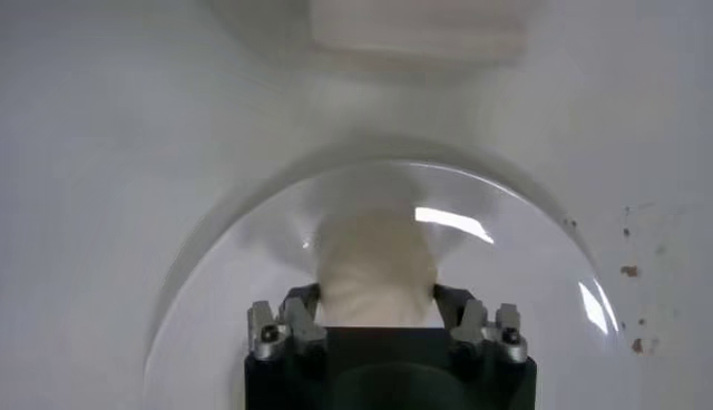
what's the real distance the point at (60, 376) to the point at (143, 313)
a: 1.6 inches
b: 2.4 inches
b: 2.4 inches
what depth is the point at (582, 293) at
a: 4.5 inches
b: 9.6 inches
b: 9.6 inches
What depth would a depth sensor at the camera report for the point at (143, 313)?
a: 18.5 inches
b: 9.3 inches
b: 9.3 inches
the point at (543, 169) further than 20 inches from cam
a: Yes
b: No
b: No
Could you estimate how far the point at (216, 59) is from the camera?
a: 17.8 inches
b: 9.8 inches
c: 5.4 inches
b: 9.8 inches
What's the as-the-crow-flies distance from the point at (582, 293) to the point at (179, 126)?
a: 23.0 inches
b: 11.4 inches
b: 11.4 inches
